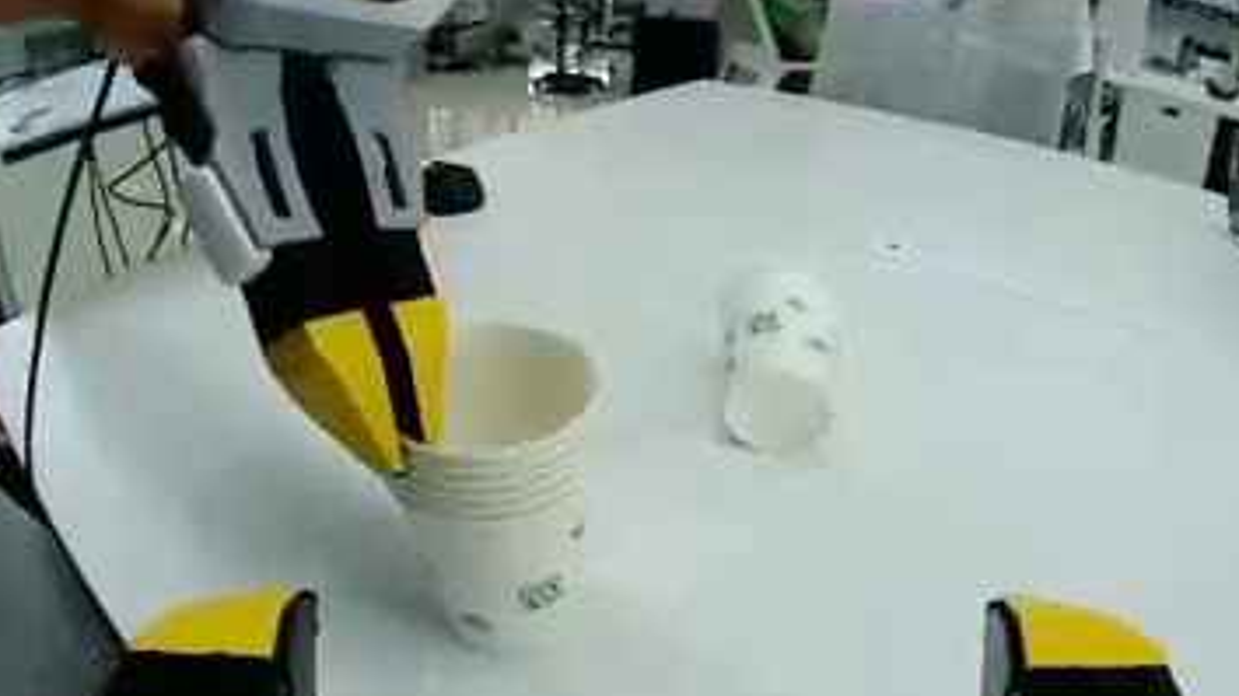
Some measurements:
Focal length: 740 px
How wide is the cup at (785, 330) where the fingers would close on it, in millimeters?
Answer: I'd estimate 56 millimeters.
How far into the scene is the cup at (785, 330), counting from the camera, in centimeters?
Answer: Maybe 36.4 centimeters.
